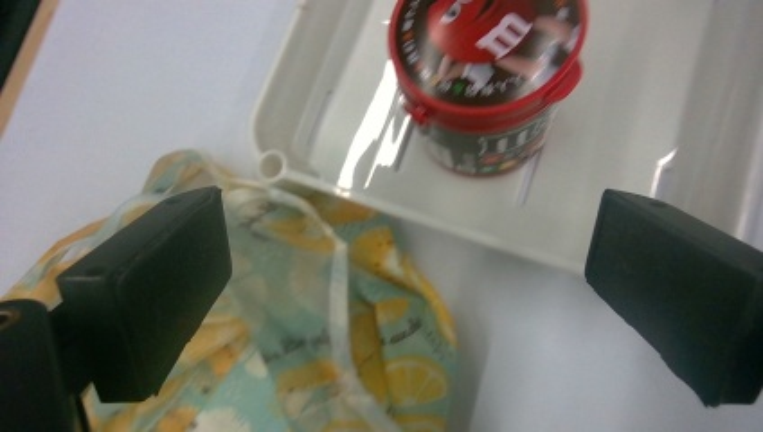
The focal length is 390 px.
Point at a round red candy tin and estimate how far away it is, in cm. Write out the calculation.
Pixel: (483, 53)
Endpoints: (400, 88), (573, 88)
Size in the image = 573 - 400 = 173 px
Actual size ≈ 5.5 cm
Distance from the camera = focal length × actual size / size in the image = 390 × 5.5 / 173 = 12.4 cm
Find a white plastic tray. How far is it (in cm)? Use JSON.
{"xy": [663, 98], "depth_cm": 18.1}
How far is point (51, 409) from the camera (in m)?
0.047
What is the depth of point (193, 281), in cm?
7.9
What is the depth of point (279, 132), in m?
0.216
